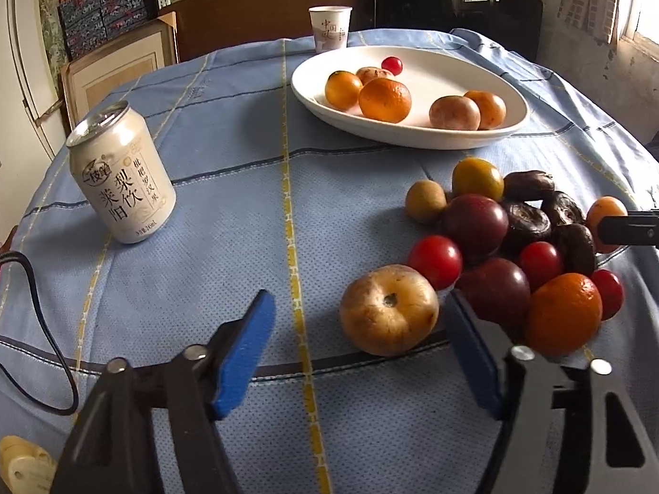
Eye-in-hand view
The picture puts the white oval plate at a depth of 13.6 in.
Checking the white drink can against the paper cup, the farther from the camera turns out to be the paper cup.
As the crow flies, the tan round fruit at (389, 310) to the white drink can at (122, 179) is 6.7 in.
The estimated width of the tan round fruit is 1.7 in.
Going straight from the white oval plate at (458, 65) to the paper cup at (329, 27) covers 8.5 in.
